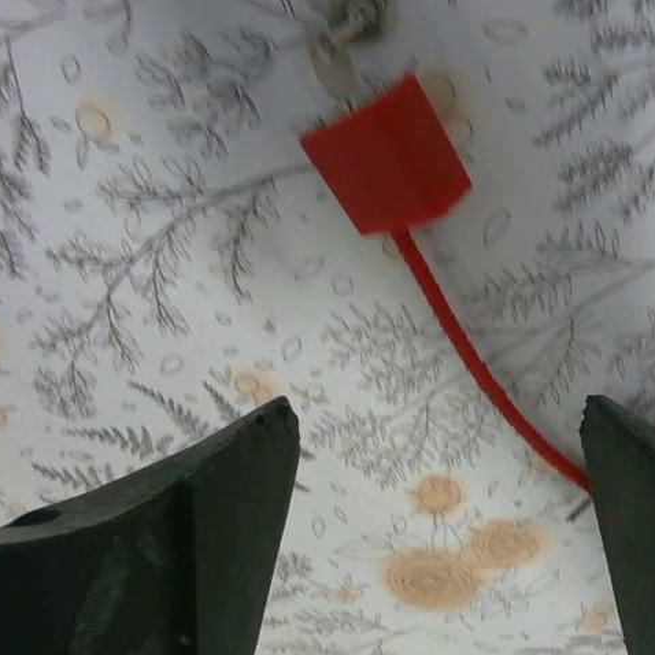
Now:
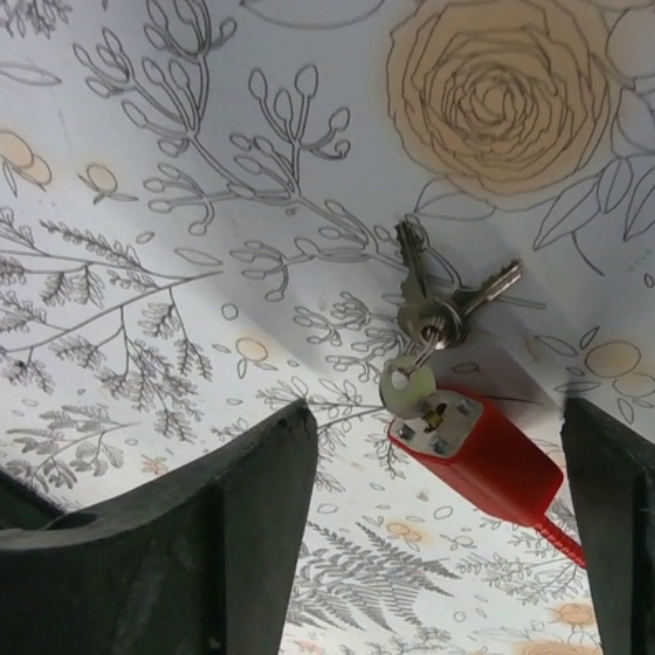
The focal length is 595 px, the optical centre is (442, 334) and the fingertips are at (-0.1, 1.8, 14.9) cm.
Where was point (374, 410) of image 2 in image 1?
[218, 196]
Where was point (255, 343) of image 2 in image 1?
[96, 112]
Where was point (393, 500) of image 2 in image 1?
[241, 338]
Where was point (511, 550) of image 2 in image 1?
[363, 398]
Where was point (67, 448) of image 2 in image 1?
out of view
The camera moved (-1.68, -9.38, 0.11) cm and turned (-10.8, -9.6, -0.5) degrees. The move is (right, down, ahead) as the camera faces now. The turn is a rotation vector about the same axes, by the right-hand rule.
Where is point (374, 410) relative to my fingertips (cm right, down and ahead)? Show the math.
Same point in image 1: (218, 196)
Lens distortion: small
Corrected for the turn = (218, 196) rotated by (10.8, 9.6, 0.5) degrees = (318, 79)
Disparity in y = 79 - 410 = -331 px
Pixels from centre = 79 - 334 = -255 px
Depth = (focal length · move down - pixels from centre · move ahead) / disparity = (595 · (-9.38) - (-255) · 0.11) / (-331) = (-5581.1 - (-28.05)) / (-331) = -5553.05 / (-331) = 16.8 cm
Right of the camera = (x - centre x) · depth / focal length = (374 - 442) · 16.8 / 595 = -1.9 cm
Down from the camera = (y - centre y) · depth / focal length = (410 - 334) · 16.8 / 595 = 2.1 cm
From the fingertips = (right, down, depth) - fingertips = (-1.9, 2.1, 16.8) - (-0.1, 1.8, 14.9) = (-1.8, 0.3, 1.9) cm
Between the fingers? maybe
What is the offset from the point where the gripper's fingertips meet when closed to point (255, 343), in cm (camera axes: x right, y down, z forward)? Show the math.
Same point in image 1: (96, 112)
Lens distortion: small
Corrected for the turn = (96, 112) rotated by (10.8, 9.6, 0.5) degrees = (197, -5)
Disparity in y = -5 - 343 = -348 px
Pixels from centre = -5 - 334 = -339 px
Depth = (focal length · move down - pixels from centre · move ahead) / disparity = (595 · (-9.38) - (-339) · 0.11) / (-348) = (-5581.1 - (-37.29)) / (-348) = -5543.81 / (-348) = 15.9 cm
Right of the camera = (x - centre x) · depth / focal length = (255 - 442) · 15.9 / 595 = -5.0 cm
Down from the camera = (y - centre y) · depth / focal length = (343 - 334) · 15.9 / 595 = 0.2 cm
From the fingertips = (right, down, depth) - fingertips = (-5.0, 0.2, 15.9) - (-0.1, 1.8, 14.9) = (-4.9, -1.6, 1.0) cm
Between the fingers? no
